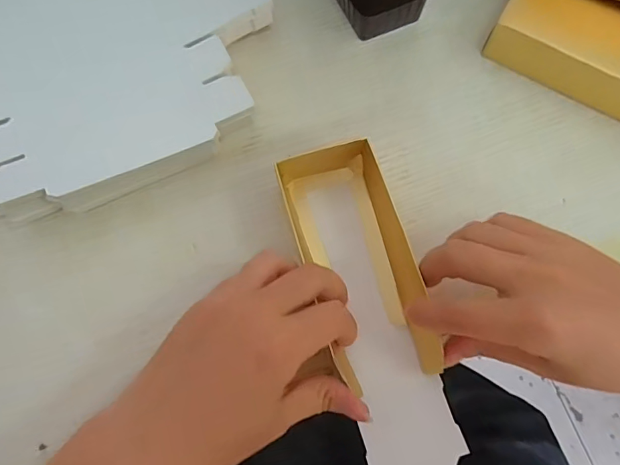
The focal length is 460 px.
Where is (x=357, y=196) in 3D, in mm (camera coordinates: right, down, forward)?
(30, -23, 286)

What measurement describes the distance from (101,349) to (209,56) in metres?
0.193

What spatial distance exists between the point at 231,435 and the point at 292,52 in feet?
0.811

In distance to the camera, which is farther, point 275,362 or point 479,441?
point 479,441

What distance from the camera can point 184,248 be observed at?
0.282m

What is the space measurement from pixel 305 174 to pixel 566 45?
0.186 meters

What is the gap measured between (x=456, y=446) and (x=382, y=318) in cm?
7.6

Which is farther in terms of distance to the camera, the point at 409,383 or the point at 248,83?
the point at 248,83

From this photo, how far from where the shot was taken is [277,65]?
316mm

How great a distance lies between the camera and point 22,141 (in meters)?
0.274

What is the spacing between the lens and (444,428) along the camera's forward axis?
0.246 meters

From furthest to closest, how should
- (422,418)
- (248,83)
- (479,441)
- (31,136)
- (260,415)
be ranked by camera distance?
(479,441) > (248,83) > (31,136) > (422,418) > (260,415)

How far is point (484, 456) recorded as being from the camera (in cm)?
37.8

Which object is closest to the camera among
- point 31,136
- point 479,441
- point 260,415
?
point 260,415

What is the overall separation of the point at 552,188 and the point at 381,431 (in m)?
0.185

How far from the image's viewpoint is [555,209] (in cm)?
28.6

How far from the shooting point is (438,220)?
0.929 ft

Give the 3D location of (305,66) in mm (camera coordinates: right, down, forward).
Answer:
(-3, -116, 314)

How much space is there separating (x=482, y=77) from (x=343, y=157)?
0.118 meters

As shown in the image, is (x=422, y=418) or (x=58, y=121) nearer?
(x=422, y=418)

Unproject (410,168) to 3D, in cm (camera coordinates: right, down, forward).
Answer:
(6.7, -4.3, 29.8)

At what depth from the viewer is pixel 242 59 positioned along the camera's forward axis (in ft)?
1.039

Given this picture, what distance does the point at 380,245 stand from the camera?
27.9 centimetres
